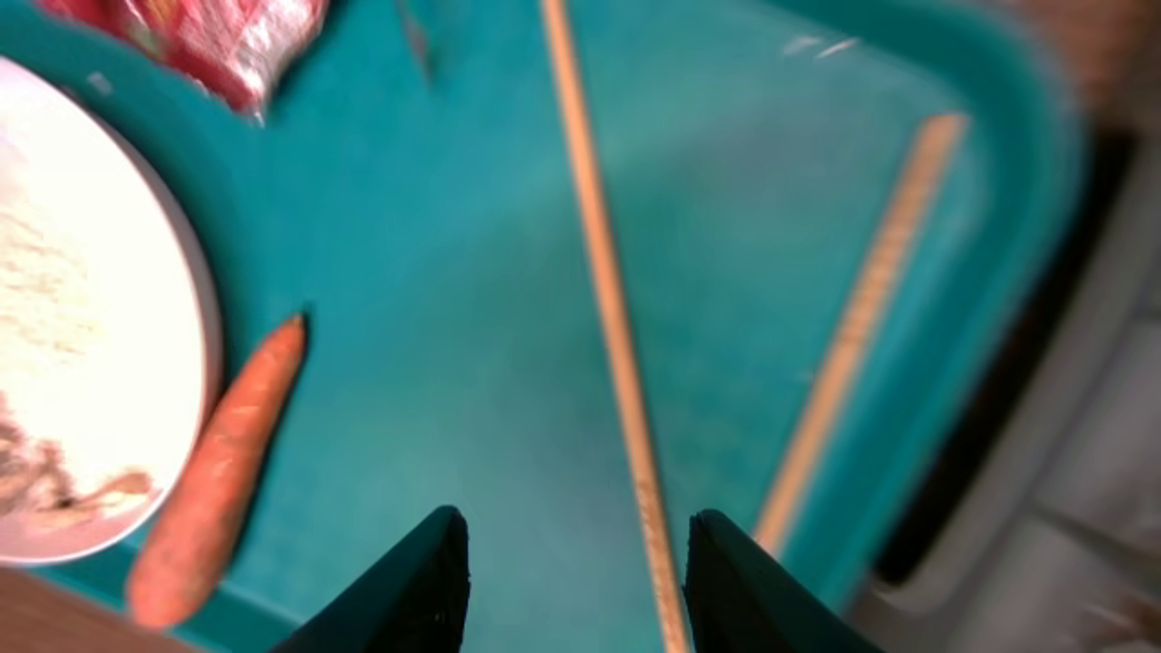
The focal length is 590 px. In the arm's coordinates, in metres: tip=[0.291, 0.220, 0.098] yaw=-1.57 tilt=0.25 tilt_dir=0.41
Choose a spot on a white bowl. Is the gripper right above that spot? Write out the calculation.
White bowl: at (122, 419)
Spot straight below the gripper: (608, 364)
Error right in the picture ≈ -0.183 m
Error up in the picture ≈ -0.029 m
Picture right, in the arm's axes = (cos(yaw), sin(yaw)) = (cos(-1.57), sin(-1.57)) = (0.001, -1.000)
Picture up, in the arm's axes = (-sin(yaw), cos(yaw)) = (1.000, 0.001)
Move = error right × picture right + error up × picture up = -0.183 × (0.001, -1.000) + (-0.029) × (1.000, 0.001) = (-0.029, 0.183) m
Goal = tip + move = (0.291, 0.220) + (-0.029, 0.183) = (0.262, 0.403) m
Distance to move = √((-0.029)² + 0.183²) = 0.185 m
Lined up (within 0.02 m)? 0.185 ≥ 0.02, so no
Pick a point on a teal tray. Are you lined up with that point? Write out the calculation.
Teal tray: at (381, 209)
Spot straight below the gripper: (608, 364)
Error right in the picture ≈ -0.078 m
Error up in the picture ≈ 0.050 m
Picture right, in the arm's axes = (cos(yaw), sin(yaw)) = (cos(-1.57), sin(-1.57)) = (0.001, -1.000)
Picture up, in the arm's axes = (-sin(yaw), cos(yaw)) = (1.000, 0.001)
Move = error right × picture right + error up × picture up = -0.078 × (0.001, -1.000) + 0.050 × (1.000, 0.001) = (0.050, 0.078) m
Goal = tip + move = (0.291, 0.220) + (0.050, 0.078) = (0.341, 0.298) m
Distance to move = √(0.050² + 0.078²) = 0.093 m
Lined up (within 0.02 m)? 0.093 ≥ 0.02, so no
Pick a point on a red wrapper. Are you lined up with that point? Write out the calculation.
Red wrapper: at (231, 42)
Spot straight below the gripper: (608, 364)
Error right in the picture ≈ -0.118 m
Error up in the picture ≈ 0.101 m
Picture right, in the arm's axes = (cos(yaw), sin(yaw)) = (cos(-1.57), sin(-1.57)) = (0.001, -1.000)
Picture up, in the arm's axes = (-sin(yaw), cos(yaw)) = (1.000, 0.001)
Move = error right × picture right + error up × picture up = -0.118 × (0.001, -1.000) + 0.101 × (1.000, 0.001) = (0.101, 0.118) m
Goal = tip + move = (0.291, 0.220) + (0.101, 0.118) = (0.392, 0.338) m
Distance to move = √(0.101² + 0.118²) = 0.155 m
Lined up (within 0.02 m)? 0.155 ≥ 0.02, so no
